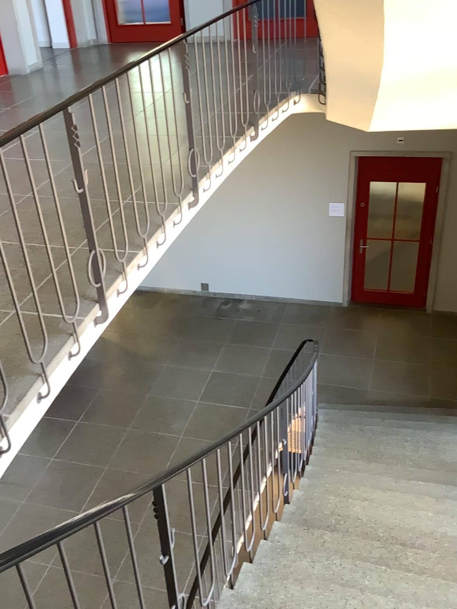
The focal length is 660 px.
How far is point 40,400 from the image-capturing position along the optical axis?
2649 millimetres

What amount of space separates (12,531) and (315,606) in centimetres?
152

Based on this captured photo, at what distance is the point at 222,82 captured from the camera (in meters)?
4.63

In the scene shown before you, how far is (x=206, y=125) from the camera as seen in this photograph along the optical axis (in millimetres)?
4524

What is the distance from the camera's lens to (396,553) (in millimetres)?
3727

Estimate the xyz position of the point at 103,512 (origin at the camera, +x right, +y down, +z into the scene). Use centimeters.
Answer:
(-36, 60, 189)

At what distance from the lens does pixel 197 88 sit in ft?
14.4

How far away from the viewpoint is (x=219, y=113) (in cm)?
463

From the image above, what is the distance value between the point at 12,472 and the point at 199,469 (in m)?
0.72

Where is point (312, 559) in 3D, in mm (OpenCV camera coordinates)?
(448, 1364, 3549)

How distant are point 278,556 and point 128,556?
165cm

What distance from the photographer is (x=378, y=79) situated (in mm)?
4161

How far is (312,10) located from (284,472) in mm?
2683

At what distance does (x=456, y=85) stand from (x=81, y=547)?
3707 mm

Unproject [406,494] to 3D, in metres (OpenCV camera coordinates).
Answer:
(1.24, 1.33, 4.67)

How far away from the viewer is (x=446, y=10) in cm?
314

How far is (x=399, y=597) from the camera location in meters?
3.22
